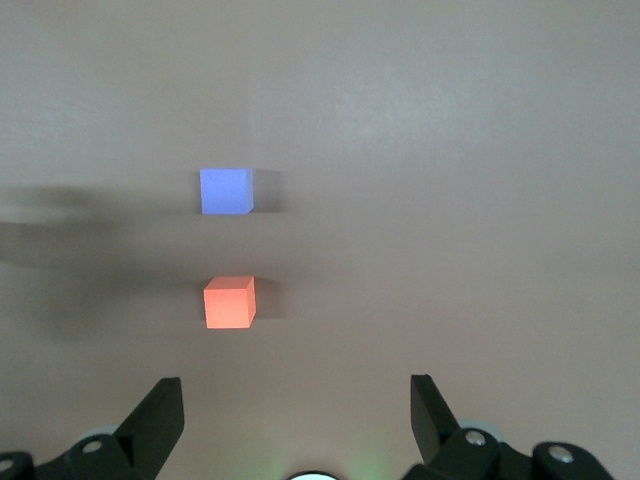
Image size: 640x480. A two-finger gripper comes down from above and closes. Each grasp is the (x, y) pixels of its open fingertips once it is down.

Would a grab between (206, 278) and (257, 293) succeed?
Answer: Yes

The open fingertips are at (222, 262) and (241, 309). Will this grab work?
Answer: No

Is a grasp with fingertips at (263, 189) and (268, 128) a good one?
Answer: No

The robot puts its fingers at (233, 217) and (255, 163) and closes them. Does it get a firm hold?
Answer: Yes

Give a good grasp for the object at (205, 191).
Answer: [[235, 161], [239, 216]]

